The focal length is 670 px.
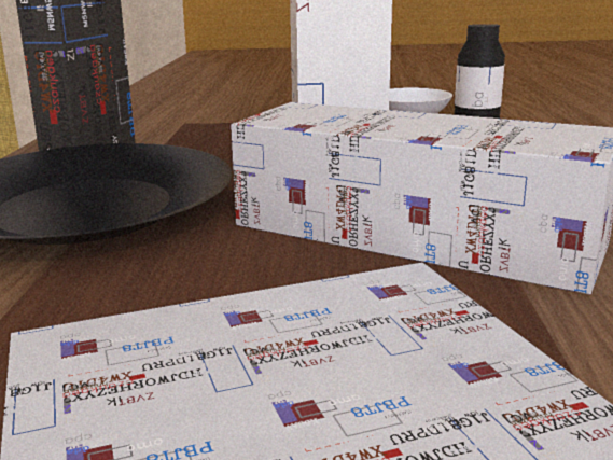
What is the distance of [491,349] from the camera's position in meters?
0.285

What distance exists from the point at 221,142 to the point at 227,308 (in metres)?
0.329

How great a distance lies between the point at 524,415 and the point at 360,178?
6.36 inches

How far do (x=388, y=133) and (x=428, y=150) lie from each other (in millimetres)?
30

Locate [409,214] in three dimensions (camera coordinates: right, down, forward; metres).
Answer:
(0.055, -0.008, 0.361)

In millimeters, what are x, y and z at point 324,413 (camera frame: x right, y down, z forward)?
(6, 66, 245)

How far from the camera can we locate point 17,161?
50.5cm

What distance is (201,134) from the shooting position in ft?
2.154

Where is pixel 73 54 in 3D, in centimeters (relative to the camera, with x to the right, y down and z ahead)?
(-18.7, -14.1, 52.3)

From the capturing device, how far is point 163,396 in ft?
0.831

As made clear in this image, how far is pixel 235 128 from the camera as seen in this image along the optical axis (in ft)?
1.300

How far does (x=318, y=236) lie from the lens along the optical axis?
0.393 metres

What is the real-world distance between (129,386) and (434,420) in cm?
11.6

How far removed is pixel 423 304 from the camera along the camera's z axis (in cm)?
32.2

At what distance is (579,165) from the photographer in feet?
1.024

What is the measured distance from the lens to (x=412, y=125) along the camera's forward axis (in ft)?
1.250
